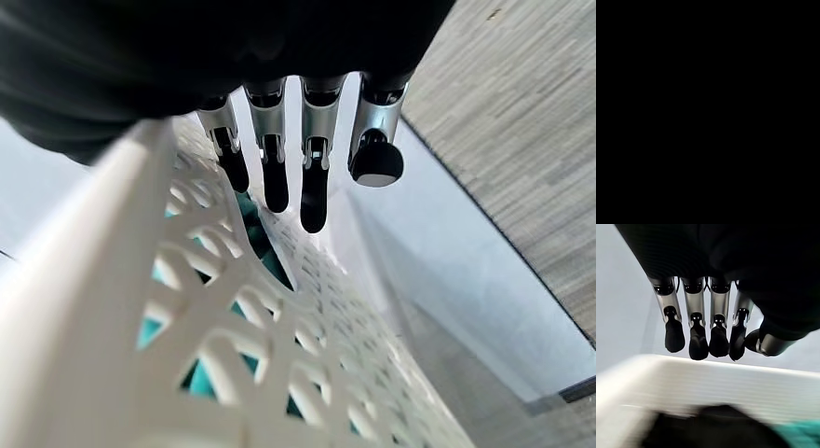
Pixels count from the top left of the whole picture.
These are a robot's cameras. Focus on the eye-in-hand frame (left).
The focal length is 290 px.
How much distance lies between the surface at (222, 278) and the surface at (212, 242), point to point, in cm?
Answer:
1.5
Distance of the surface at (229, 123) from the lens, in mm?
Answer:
155
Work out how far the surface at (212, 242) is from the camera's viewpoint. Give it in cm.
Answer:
9.3
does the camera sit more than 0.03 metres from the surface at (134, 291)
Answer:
Yes.
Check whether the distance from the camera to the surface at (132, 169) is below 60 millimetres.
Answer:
No.
